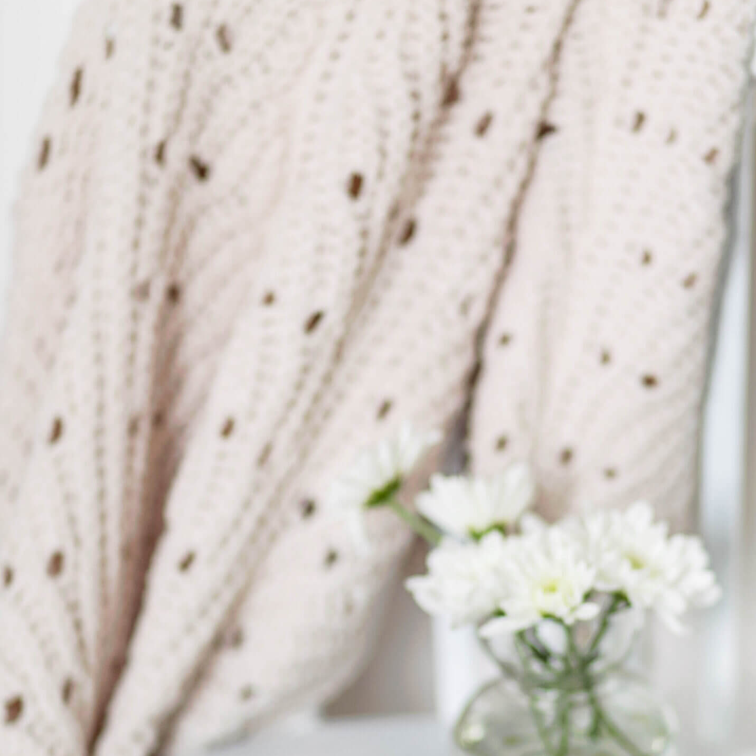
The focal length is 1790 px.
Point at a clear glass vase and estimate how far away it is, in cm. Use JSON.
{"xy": [566, 746], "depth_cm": 79.7}
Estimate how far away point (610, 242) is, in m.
0.876
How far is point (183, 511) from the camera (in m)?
0.912
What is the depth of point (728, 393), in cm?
92.4
